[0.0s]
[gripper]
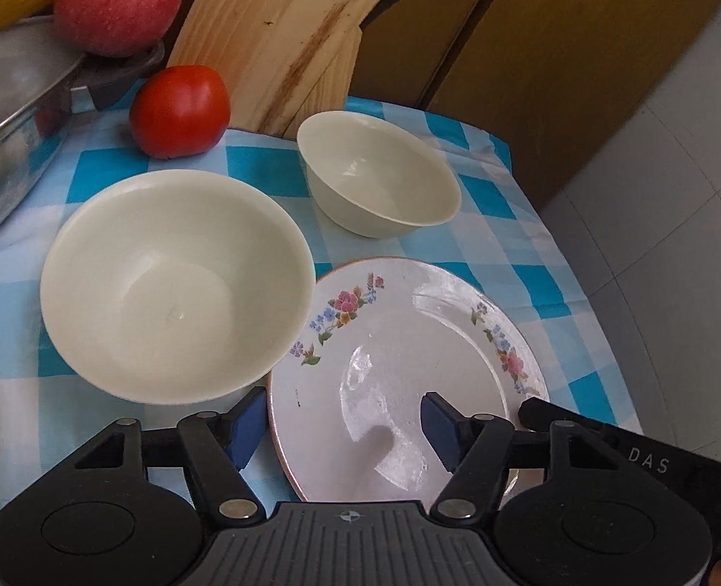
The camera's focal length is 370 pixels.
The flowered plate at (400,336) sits 207 millimetres from the camera.
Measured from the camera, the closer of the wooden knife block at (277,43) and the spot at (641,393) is the wooden knife block at (277,43).
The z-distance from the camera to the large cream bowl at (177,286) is 171 millimetres.
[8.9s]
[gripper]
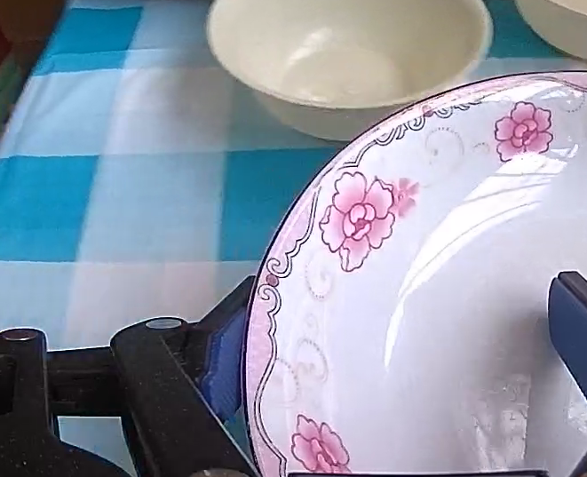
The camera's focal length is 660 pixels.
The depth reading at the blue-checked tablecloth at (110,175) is 278 millimetres.
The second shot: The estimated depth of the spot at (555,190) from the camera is 170 millimetres.
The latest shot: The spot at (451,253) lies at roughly 165 millimetres from the camera.
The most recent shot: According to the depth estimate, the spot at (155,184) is 273 millimetres from the camera.
